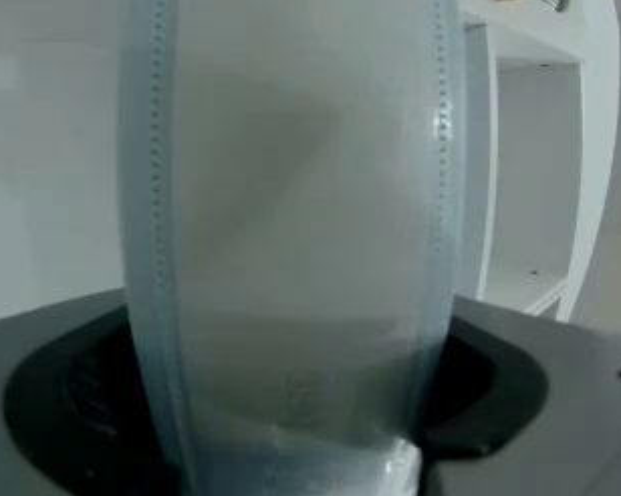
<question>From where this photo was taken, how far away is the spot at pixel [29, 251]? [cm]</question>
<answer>33.4 centimetres</answer>
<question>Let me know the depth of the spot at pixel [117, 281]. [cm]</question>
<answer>40.4 centimetres</answer>
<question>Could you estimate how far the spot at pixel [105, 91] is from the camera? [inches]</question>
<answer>11.7 inches</answer>
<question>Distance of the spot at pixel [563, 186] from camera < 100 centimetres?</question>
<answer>yes</answer>
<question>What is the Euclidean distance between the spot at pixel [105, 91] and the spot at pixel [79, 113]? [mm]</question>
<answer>45 millimetres</answer>
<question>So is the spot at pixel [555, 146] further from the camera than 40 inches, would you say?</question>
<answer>no</answer>
